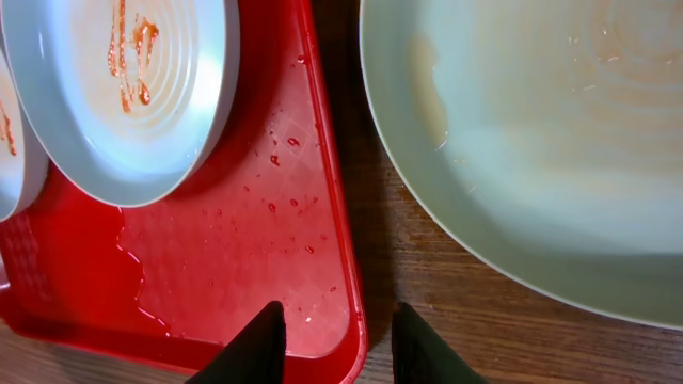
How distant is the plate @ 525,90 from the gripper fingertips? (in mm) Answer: About 99 mm from the plate @ 525,90.
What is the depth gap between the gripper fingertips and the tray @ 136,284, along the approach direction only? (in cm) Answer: Still 12.4 cm.
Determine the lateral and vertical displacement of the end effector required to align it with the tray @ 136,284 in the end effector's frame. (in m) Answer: You'd move 0.146 m to the left and 0.093 m down.
